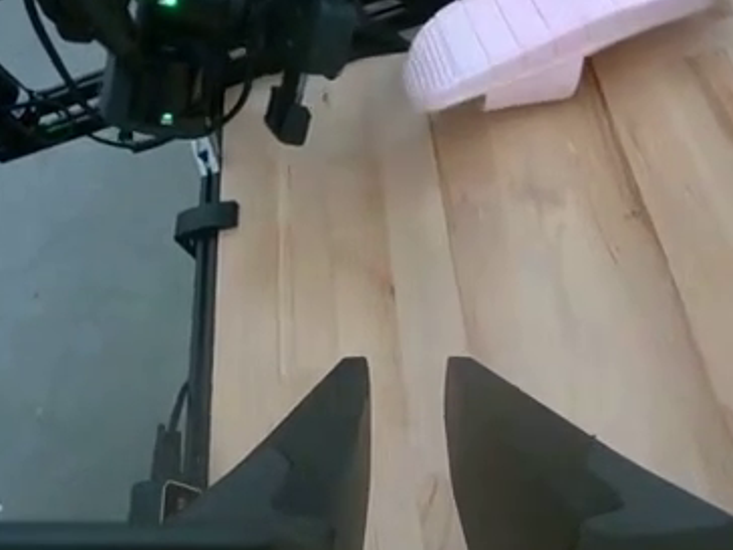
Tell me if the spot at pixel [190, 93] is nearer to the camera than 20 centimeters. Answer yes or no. No
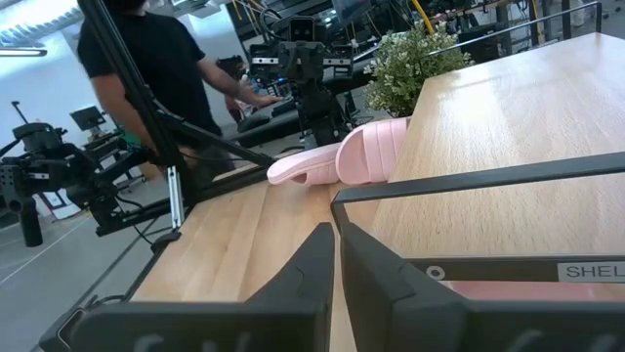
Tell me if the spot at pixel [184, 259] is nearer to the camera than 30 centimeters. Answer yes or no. No
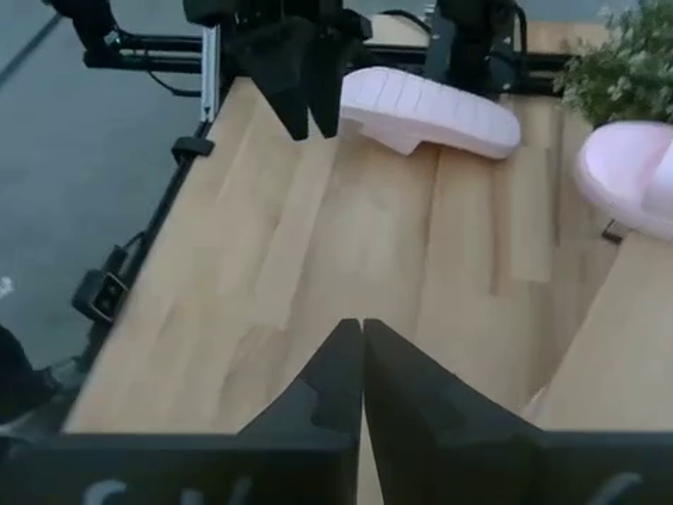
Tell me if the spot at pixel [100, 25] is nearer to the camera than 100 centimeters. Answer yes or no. Yes
